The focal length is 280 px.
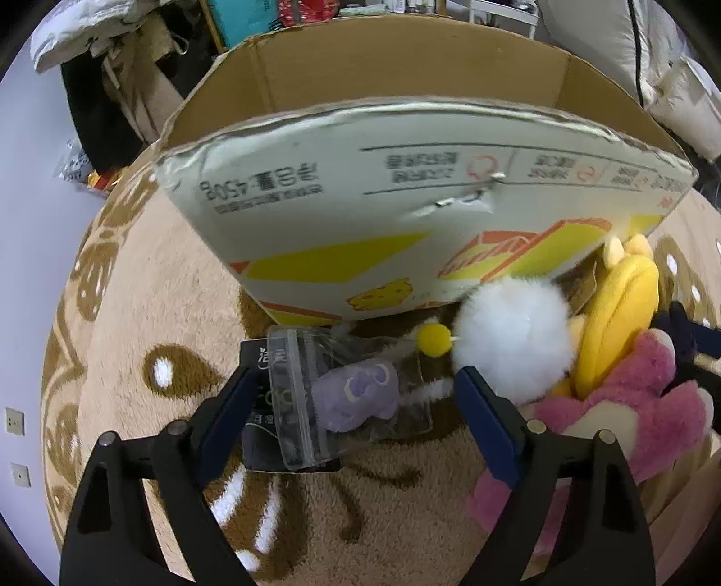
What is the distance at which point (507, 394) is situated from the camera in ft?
0.33

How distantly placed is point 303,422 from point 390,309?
65 mm

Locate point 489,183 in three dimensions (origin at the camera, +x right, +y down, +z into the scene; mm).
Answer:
(33, -28, 61)

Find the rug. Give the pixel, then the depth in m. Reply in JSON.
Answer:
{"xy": [149, 307], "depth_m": 0.159}

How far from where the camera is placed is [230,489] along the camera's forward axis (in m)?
0.11

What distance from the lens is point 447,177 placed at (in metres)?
0.06

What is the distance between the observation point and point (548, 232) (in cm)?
8.6

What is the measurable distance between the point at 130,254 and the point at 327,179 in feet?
0.79

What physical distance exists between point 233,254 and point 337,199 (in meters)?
0.04

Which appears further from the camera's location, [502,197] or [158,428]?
[158,428]

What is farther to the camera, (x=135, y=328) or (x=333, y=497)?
(x=135, y=328)

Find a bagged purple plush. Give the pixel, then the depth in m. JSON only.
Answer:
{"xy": [356, 395], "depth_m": 0.108}

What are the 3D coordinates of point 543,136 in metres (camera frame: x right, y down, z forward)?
(0.043, -0.036, 0.045)

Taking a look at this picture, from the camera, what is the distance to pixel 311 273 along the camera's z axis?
3.57 inches

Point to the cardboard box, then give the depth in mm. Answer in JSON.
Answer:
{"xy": [406, 217], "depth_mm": 71}

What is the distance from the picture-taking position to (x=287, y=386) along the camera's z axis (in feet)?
0.36

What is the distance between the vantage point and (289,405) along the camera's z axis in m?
0.10

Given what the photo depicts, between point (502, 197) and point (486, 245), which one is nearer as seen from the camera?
point (502, 197)

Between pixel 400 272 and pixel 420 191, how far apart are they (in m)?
0.04

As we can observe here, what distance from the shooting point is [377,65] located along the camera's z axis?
13.4cm
